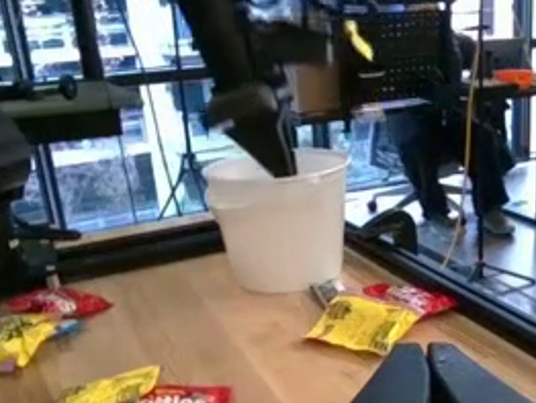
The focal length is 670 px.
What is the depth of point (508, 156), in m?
3.225
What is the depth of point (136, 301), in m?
0.644
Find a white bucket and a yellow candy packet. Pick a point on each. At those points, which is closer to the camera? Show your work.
White bucket: at (281, 215), depth ≈ 60.8 cm
Yellow candy packet: at (91, 401), depth ≈ 44.5 cm
Depths: 44.5 < 60.8
Answer: yellow candy packet
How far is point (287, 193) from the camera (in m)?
0.600
